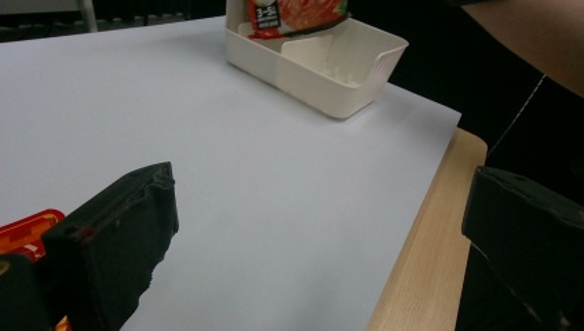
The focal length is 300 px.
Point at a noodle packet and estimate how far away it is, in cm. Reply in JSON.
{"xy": [280, 17], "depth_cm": 39.7}
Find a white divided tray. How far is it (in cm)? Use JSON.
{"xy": [329, 65], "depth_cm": 48.5}
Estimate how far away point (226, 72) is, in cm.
42.5
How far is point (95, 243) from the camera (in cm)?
5.7
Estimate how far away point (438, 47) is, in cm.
59.0
